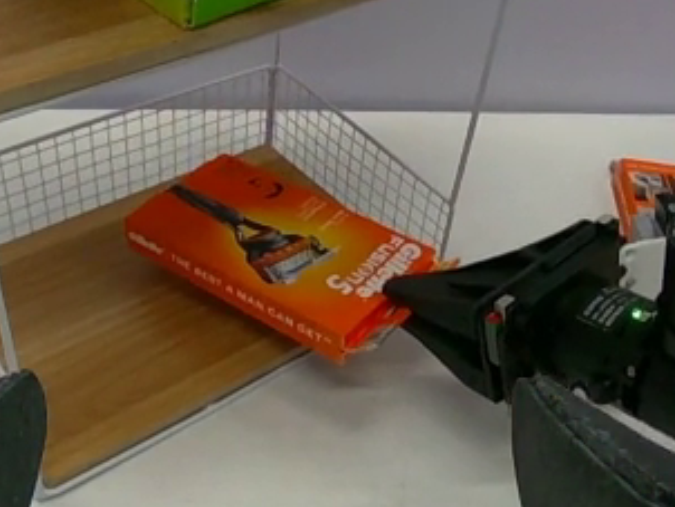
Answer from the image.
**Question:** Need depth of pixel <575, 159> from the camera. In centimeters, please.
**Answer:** 76 centimeters or so.

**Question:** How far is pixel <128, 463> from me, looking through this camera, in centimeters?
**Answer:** Pixel <128, 463> sits about 49 centimeters away.

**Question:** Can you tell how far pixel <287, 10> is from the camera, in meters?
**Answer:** 0.38 meters, roughly.

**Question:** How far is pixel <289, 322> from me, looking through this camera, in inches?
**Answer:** It's roughly 20 inches from the lens.

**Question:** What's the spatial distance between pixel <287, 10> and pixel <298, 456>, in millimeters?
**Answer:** Straight line: 254 millimeters.

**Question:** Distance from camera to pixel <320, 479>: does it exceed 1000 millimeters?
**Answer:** No

